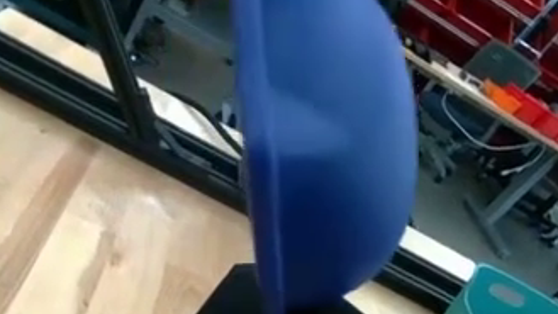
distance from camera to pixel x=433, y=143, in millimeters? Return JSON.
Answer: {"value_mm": 3879}
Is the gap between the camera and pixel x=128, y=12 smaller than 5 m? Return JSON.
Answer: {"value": true}
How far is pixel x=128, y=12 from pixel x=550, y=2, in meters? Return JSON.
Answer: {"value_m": 2.913}
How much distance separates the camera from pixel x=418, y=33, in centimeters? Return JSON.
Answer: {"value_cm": 383.2}
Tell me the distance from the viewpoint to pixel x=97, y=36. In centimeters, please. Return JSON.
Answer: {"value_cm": 48.4}
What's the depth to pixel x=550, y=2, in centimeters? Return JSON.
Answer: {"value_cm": 398.4}
